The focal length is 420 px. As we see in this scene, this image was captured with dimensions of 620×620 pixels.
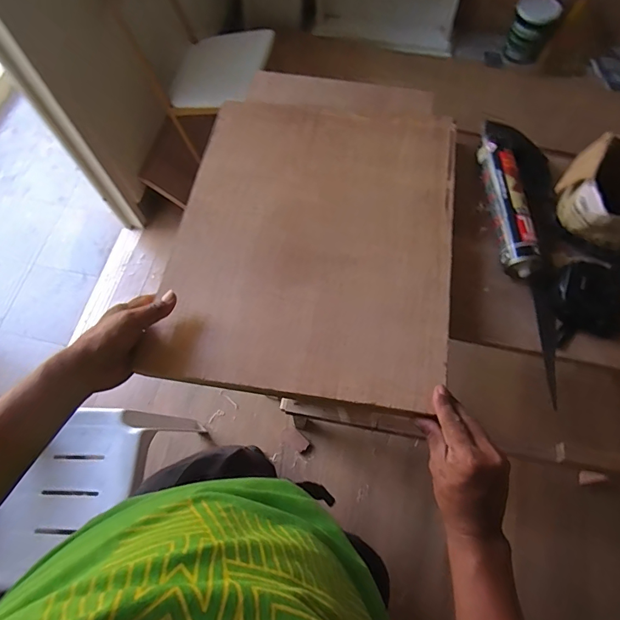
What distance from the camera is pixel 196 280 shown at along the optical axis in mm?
539

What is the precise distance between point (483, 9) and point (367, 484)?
1.941 m

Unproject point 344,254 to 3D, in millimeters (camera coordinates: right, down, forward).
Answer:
(45, -72, 549)

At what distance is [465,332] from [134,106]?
136.3 cm

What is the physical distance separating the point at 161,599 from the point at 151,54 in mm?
1536

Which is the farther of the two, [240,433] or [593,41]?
[593,41]

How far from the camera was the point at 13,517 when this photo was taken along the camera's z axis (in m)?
0.888

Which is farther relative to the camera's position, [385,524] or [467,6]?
[467,6]

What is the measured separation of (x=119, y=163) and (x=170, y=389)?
31.70 inches

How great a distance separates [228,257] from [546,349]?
16.49 inches

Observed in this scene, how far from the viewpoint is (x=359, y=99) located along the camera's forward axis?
696 mm

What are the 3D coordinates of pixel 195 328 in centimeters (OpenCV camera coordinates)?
(-14.0, 2.2, 51.1)

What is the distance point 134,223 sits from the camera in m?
1.583

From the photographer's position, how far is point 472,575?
15.16 inches

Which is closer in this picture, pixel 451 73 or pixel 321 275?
pixel 321 275

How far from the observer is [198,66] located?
1.403 meters

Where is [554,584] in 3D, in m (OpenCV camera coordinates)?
(0.668, 0.749, 1.142)

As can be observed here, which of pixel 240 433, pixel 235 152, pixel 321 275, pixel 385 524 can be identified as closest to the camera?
pixel 321 275

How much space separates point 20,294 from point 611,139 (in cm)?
178.2

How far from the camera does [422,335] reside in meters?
0.500

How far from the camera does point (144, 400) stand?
136.0 centimetres

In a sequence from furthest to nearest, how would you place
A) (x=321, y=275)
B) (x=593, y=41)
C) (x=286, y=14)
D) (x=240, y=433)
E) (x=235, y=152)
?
(x=286, y=14) → (x=593, y=41) → (x=240, y=433) → (x=235, y=152) → (x=321, y=275)

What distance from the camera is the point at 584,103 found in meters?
1.659
